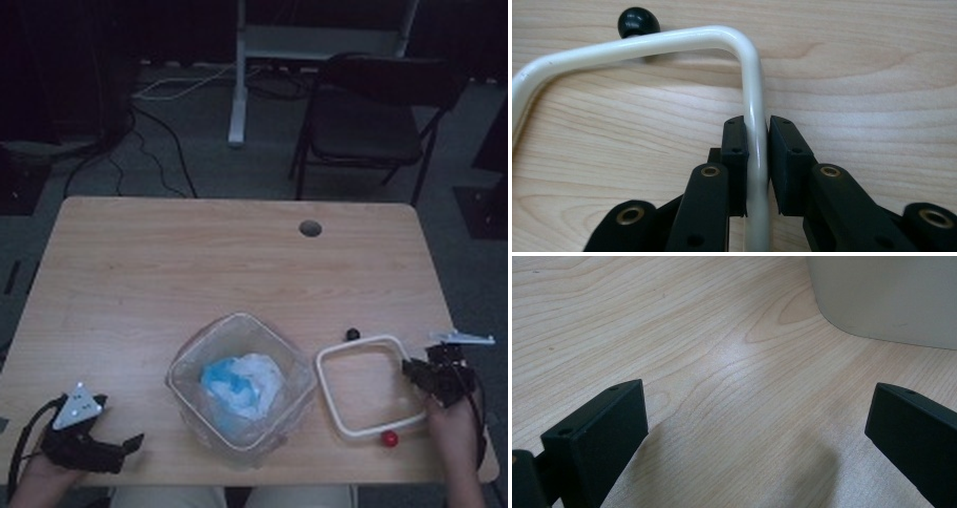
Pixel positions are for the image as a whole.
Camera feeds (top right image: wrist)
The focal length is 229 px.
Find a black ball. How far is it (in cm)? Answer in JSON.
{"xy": [638, 22], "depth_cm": 12.9}
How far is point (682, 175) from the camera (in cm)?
12.5
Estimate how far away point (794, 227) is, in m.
0.106
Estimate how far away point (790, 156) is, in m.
0.073
